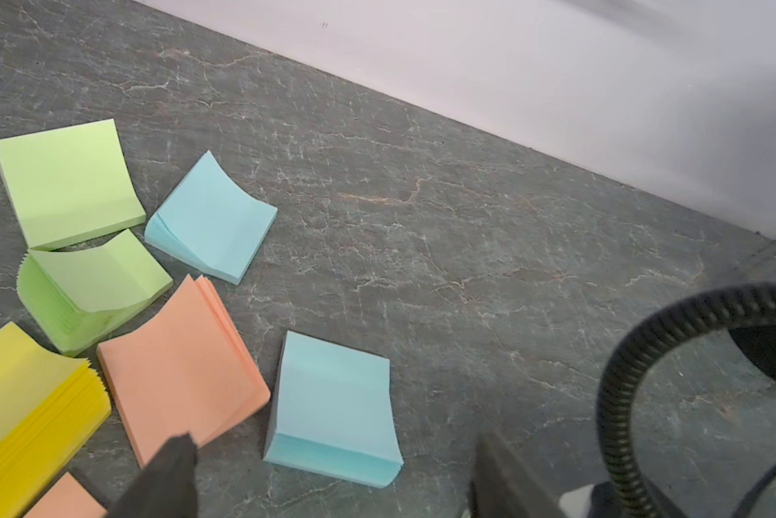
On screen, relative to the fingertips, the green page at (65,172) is higher.
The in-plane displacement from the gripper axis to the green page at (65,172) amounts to 184 millimeters left and 48 millimeters down.
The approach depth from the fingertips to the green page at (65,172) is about 243 millimeters.
